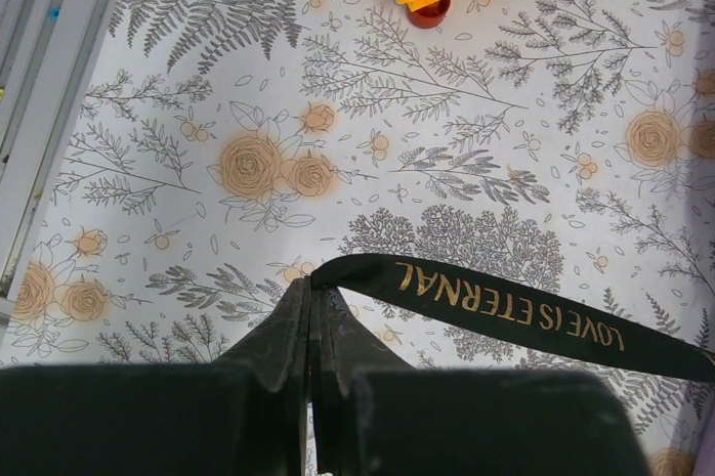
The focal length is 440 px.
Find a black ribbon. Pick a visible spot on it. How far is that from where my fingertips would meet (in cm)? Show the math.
Where the fingertips would meet: at (317, 290), depth ≈ 14.9 cm
Black ribbon: at (486, 304), depth ≈ 15.0 cm
Ahead = object depth - fingertip depth = 15.0 - 14.9 = 0.1 cm
Right of the fingertips ≈ 5.8 cm
Down from the fingertips ≈ 0.5 cm
Distance = sqrt(ahead^2 + right^2 + down^2) = sqrt(0.1^2 + 5.8^2 + 0.5^2) = 5.8 cm
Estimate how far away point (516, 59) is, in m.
0.299
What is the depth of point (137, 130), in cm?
29.1
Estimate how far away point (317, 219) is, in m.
0.295
